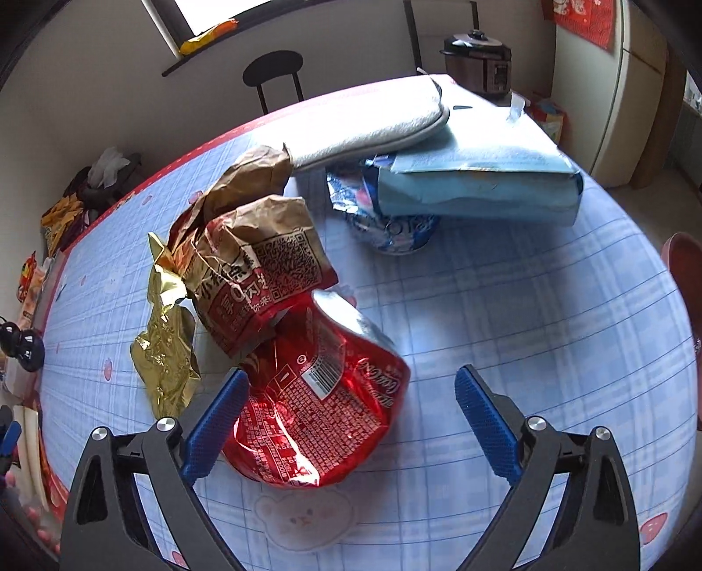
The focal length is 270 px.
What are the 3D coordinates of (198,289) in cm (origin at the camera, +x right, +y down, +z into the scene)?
(-8.5, -0.1, 13.6)

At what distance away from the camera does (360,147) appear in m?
0.18

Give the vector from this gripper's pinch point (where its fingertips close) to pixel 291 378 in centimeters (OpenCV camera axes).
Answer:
(-3.1, 0.8, 0.3)

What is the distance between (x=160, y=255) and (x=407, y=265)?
168 mm

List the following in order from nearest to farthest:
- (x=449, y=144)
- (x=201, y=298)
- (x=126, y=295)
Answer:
(x=201, y=298), (x=449, y=144), (x=126, y=295)

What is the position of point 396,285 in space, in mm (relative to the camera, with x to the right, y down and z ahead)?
(31, -4, 176)

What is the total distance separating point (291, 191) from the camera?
0.25m

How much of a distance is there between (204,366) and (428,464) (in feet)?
0.57

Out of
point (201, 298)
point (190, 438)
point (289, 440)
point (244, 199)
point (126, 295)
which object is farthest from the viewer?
point (126, 295)

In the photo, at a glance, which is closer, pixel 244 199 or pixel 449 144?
pixel 449 144

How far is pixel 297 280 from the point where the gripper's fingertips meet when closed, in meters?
0.06

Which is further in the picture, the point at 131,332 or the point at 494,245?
the point at 131,332

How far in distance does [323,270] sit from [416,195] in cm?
7.4

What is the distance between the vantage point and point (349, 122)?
0.647 ft

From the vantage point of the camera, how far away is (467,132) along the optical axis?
16.3cm

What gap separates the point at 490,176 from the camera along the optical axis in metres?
0.11

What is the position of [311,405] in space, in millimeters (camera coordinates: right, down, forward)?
(-19, 55, 123)

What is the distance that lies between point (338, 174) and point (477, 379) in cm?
17.3

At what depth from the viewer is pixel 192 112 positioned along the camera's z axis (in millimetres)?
860

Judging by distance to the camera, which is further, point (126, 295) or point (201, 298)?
point (126, 295)

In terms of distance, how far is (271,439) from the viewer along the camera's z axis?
11.3 centimetres

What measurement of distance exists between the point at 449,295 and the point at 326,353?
87 millimetres

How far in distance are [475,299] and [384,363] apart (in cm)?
8.4

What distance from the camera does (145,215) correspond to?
1.131 ft

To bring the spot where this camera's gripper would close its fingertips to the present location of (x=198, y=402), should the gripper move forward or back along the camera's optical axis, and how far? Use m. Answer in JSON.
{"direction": "back", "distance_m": 0.048}

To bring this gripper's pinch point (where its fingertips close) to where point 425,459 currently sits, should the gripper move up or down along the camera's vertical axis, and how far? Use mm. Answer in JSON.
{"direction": "down", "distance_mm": 55}

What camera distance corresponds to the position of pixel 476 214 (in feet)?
0.41
